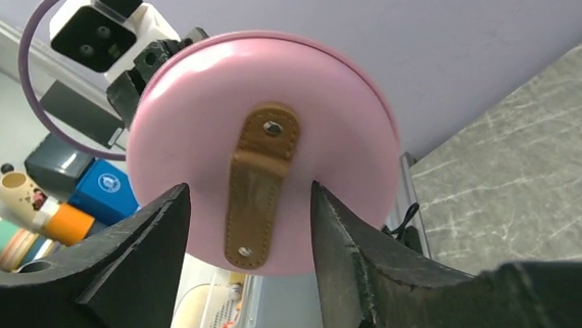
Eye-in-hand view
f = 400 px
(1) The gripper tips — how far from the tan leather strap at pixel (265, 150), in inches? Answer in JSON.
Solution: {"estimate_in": 0.8}
